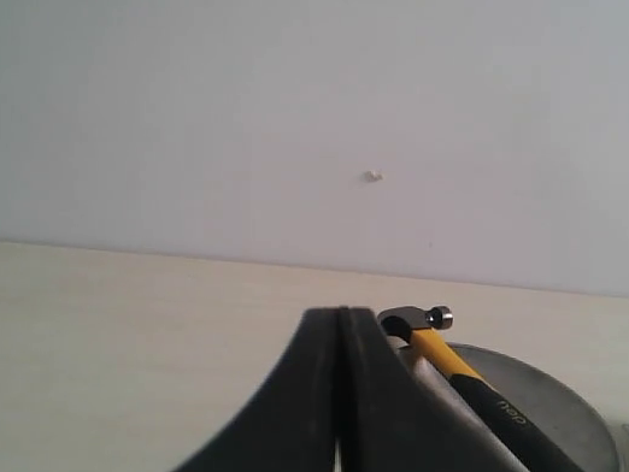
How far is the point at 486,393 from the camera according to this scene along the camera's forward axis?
47.8 centimetres

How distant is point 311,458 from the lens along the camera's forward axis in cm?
7.0

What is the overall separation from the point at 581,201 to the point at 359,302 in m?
0.301

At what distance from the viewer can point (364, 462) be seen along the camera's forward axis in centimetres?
7.0

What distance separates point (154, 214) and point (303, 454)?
0.629 metres

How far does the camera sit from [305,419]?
0.078 metres

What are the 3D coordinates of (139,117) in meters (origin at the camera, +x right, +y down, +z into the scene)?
(-0.183, -0.124, 0.622)

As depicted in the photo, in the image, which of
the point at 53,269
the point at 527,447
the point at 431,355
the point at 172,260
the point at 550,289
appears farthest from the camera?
the point at 550,289

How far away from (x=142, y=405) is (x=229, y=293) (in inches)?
7.45

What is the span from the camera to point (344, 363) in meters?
0.097

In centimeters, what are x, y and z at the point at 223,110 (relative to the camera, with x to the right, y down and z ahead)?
(-9.7, -13.4, 62.5)

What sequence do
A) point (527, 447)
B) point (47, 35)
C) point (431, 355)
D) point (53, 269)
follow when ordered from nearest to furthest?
point (527, 447), point (431, 355), point (47, 35), point (53, 269)

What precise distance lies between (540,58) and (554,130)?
87 millimetres

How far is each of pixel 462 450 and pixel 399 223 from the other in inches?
25.14

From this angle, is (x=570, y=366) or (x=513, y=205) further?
(x=513, y=205)

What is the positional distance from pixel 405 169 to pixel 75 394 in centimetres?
40.2

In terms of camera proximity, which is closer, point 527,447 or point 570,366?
point 527,447

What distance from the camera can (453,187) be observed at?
0.688m

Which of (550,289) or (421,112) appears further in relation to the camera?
(550,289)

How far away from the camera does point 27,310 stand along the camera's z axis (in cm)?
55.2

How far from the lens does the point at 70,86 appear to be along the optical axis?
0.602m

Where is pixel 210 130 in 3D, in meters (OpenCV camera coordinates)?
(-0.112, -0.113, 0.634)

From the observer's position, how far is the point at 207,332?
561 millimetres
